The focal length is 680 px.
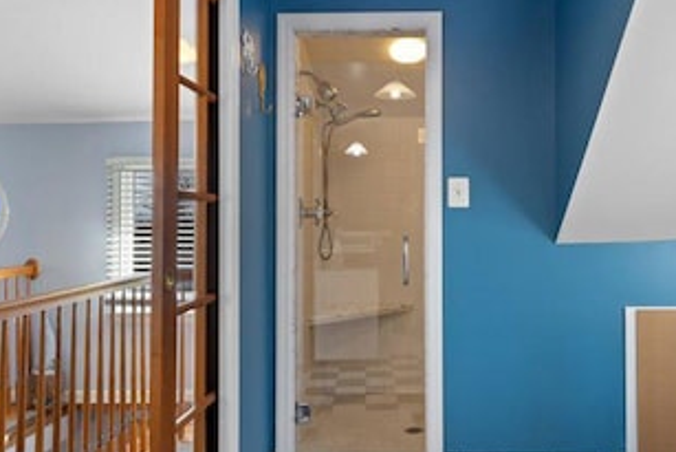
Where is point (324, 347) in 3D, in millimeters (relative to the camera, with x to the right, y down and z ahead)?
(-47, 542, 3114)

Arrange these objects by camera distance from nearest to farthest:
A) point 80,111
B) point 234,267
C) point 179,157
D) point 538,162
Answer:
point 179,157 < point 234,267 < point 538,162 < point 80,111

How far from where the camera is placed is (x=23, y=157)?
491 cm

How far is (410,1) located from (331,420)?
1869mm

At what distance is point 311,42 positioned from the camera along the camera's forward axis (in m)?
3.06

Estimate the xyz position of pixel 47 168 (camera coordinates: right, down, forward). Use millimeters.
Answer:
(-1968, -399, 4894)

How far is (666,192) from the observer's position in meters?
2.44

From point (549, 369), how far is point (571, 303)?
29 cm

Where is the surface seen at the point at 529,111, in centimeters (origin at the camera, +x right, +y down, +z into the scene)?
(82, -49, 284)

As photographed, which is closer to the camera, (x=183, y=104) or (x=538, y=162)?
(x=183, y=104)

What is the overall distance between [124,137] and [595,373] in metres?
3.47

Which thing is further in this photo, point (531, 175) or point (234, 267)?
point (531, 175)

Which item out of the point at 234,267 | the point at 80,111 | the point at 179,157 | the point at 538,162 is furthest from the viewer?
the point at 80,111

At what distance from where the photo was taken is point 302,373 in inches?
120

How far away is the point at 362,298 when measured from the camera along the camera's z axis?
3.09m

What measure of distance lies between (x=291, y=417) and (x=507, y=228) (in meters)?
1.22

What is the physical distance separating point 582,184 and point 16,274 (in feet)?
12.3

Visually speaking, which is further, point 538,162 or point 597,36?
point 538,162

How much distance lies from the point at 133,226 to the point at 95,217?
0.26 metres

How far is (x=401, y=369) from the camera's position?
3.04 m

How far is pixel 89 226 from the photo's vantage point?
485cm

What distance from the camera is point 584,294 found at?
2802 mm

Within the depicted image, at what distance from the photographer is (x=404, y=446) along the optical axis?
3013 millimetres
